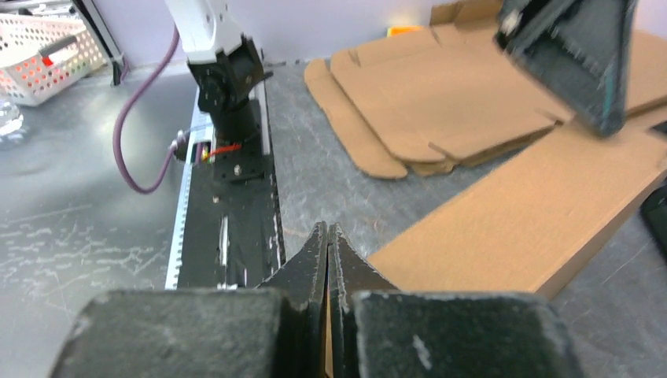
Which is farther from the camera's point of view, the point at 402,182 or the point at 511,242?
the point at 402,182

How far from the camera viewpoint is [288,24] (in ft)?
2.35

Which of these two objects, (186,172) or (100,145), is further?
(100,145)

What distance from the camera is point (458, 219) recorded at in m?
0.18

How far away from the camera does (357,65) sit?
25.48 inches

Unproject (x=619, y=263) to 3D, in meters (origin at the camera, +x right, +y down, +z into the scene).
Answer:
(0.304, 0.077, 0.356)

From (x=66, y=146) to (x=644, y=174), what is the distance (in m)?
0.72

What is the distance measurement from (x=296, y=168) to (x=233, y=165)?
0.09 metres

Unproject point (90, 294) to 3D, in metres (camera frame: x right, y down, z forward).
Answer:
(-0.263, 0.113, 0.367)

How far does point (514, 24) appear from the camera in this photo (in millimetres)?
206

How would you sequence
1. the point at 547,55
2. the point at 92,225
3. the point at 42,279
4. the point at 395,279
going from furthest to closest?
the point at 92,225, the point at 42,279, the point at 547,55, the point at 395,279

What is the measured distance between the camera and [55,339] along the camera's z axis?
336 millimetres

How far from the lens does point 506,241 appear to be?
0.17 m

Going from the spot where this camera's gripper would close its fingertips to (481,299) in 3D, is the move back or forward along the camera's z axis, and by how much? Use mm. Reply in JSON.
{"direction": "back", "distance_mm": 116}

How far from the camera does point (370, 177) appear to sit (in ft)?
1.52

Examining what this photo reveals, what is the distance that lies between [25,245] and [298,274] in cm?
50.0

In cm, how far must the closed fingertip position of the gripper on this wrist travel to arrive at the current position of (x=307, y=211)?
28.4

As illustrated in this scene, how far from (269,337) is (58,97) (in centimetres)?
84.5

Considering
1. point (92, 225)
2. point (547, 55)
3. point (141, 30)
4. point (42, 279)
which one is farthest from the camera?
point (141, 30)

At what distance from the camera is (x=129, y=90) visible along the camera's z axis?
66.3cm

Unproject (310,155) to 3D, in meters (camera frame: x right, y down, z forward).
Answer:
(-0.032, -0.051, 0.502)

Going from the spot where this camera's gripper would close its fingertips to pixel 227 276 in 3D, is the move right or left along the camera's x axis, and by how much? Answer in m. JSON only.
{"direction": "left", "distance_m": 0.113}

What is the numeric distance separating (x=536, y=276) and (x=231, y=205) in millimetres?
362

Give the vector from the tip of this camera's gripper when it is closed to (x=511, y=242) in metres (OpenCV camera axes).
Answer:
(0.092, 0.010, 0.021)

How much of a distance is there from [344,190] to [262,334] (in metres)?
0.42

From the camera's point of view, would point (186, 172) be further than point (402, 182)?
Yes

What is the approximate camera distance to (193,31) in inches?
15.35
